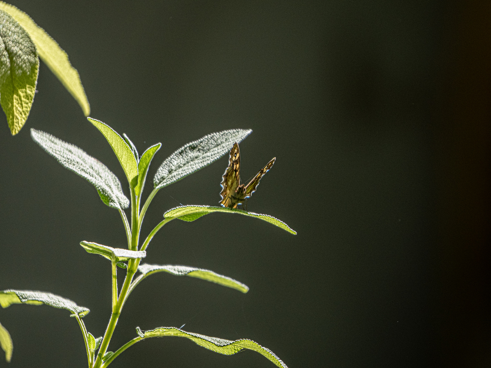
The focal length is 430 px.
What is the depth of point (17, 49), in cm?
9.2
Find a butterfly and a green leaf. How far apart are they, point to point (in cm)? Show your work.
Butterfly: pixel (234, 180), depth ≈ 19.5 cm
Green leaf: pixel (208, 209), depth ≈ 14.3 cm
Difference across the image ≈ 1.2 cm
Depth difference = 19.5 - 14.3 = 5.2 cm
Straight-line distance = √(difference across the image² + depth difference²) = √(1.2² + 5.2²) = 5.3 cm
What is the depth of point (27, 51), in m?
0.092
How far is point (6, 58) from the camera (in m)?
0.092
